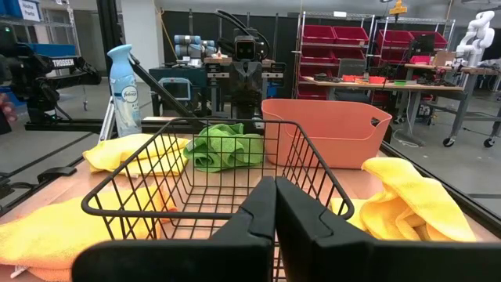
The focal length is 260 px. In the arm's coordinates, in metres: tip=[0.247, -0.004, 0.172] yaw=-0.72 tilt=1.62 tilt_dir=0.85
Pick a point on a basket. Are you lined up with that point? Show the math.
Basket: at (347, 144)
Spot straight below the gripper: below the picture
Error right in the picture ≈ 0.181 m
Error up in the picture ≈ 0.391 m
Picture right, in the arm's axes = (cos(yaw), sin(yaw)) = (cos(-0.72), sin(-0.72)) = (0.752, -0.659)
Picture up, in the arm's axes = (-sin(yaw), cos(yaw)) = (0.659, 0.752)
Move = error right × picture right + error up × picture up = 0.181 × (0.752, -0.659) + 0.391 × (0.659, 0.752) = (0.394, 0.175) m
New position = tip + move = (0.247, -0.004) + (0.394, 0.175) = (0.641, 0.171) m
Length of the move = √(0.394² + 0.175²) = 0.431 m
Lined up (within 0.02 m)? 0.431 ≥ 0.02, so no
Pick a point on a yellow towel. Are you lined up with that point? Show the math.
Yellow towel: at (44, 239)
Spot straight below the gripper: below the picture
Error right in the picture ≈ -0.241 m
Error up in the picture ≈ 0.135 m
Picture right, in the arm's axes = (cos(yaw), sin(yaw)) = (cos(-0.72), sin(-0.72)) = (0.752, -0.659)
Picture up, in the arm's axes = (-sin(yaw), cos(yaw)) = (0.659, 0.752)
Move = error right × picture right + error up × picture up = -0.241 × (0.752, -0.659) + 0.135 × (0.659, 0.752) = (-0.092, 0.260) m
New position = tip + move = (0.247, -0.004) + (-0.092, 0.260) = (0.155, 0.256) m
Length of the move = √((-0.092)² + 0.260²) = 0.276 m
Lined up (within 0.02 m)? 0.276 ≥ 0.02, so no
